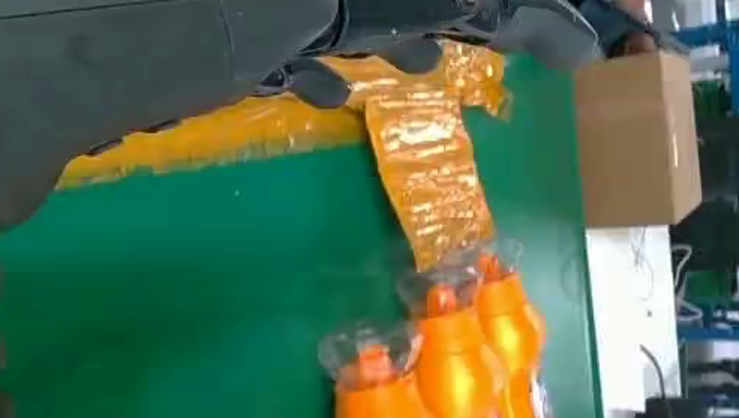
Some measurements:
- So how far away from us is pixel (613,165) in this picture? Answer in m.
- 0.766 metres.
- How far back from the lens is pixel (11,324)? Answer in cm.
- 25.8 centimetres.
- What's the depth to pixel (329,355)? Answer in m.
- 0.365 metres.
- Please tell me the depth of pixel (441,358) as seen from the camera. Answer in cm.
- 41.0 centimetres.
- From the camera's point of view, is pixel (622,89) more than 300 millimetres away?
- Yes.
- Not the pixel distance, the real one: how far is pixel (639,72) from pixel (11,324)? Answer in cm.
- 69.7 centimetres.
